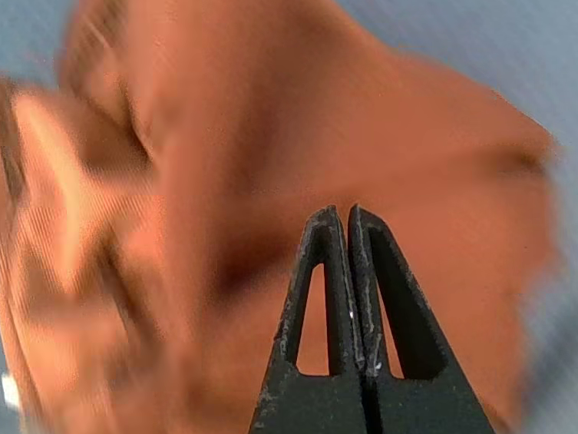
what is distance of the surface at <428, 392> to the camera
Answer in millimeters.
80
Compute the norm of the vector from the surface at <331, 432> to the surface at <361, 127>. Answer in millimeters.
168
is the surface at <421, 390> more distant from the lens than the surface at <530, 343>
No.
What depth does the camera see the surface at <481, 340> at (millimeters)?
228
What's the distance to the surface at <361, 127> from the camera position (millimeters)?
223
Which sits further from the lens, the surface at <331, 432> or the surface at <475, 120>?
surface at <475, 120>
